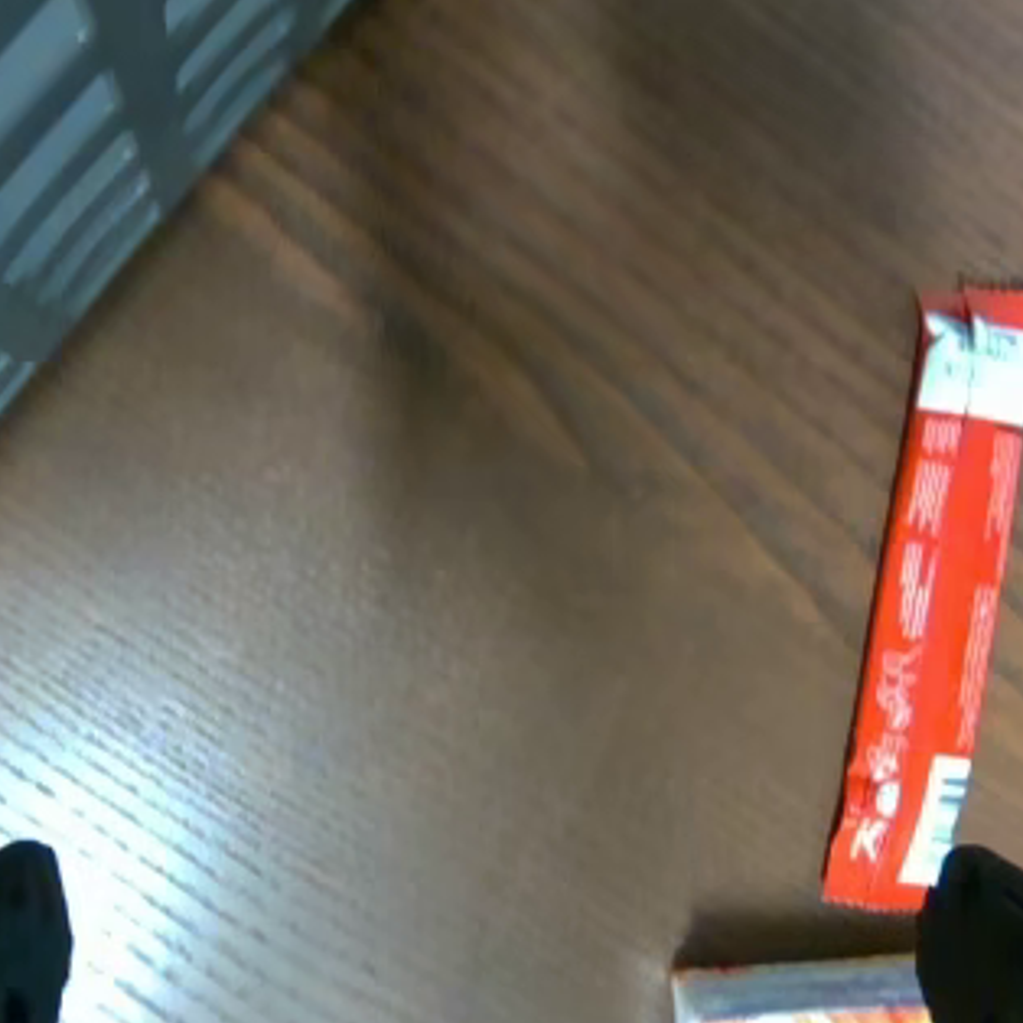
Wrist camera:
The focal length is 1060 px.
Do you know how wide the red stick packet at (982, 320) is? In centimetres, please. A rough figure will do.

Around 3 cm across.

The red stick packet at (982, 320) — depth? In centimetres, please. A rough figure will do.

I'd say 26 cm.

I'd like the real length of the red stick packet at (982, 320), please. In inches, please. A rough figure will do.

It comes to about 6 in.

